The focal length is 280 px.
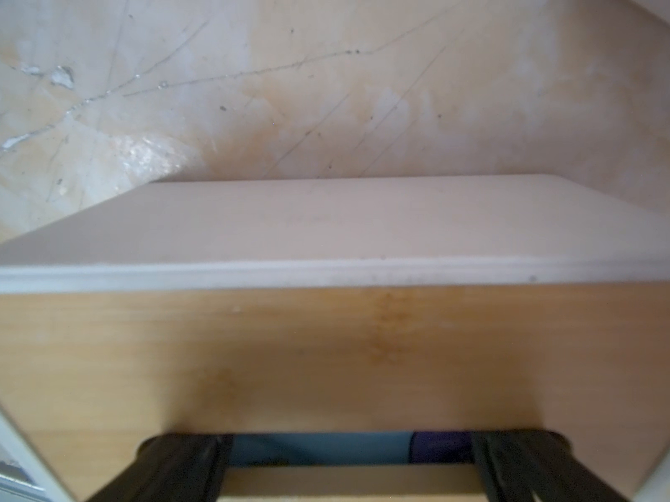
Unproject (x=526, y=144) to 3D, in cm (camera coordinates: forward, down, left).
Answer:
(9.5, -3.4, -6.7)

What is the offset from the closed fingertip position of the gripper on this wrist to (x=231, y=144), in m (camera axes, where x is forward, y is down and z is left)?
(0.005, -0.084, 0.041)

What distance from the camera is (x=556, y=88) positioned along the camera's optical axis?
3.42 inches

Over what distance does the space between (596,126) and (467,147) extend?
42 mm

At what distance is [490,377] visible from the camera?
59 millimetres

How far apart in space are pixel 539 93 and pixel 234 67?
9.9 cm

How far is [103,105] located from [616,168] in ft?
0.59

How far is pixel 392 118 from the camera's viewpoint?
9.4 centimetres

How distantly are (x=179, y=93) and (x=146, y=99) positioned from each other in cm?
1.2

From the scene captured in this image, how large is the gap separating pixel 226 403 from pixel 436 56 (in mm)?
107

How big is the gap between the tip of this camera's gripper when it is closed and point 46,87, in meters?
0.14

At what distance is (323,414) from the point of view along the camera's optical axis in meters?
0.07

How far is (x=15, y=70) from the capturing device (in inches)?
3.73

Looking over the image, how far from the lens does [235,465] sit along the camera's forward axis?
81 millimetres

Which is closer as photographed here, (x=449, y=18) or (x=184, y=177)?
(x=449, y=18)

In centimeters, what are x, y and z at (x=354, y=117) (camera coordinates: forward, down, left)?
(9.4, -4.2, -0.7)

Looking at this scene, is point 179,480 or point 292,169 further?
point 292,169

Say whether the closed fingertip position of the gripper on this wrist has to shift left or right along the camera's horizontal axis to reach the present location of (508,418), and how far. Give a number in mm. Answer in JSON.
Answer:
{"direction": "right", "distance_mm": 36}

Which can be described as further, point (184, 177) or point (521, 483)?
point (184, 177)

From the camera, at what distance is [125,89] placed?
9.5 cm

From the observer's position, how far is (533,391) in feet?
0.20

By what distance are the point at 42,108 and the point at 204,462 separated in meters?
0.12

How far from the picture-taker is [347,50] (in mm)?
86

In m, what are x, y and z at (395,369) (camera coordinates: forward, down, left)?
(0.059, 0.023, -0.013)

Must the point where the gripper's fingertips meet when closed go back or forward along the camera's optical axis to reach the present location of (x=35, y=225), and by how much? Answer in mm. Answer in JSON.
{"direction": "forward", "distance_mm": 22}
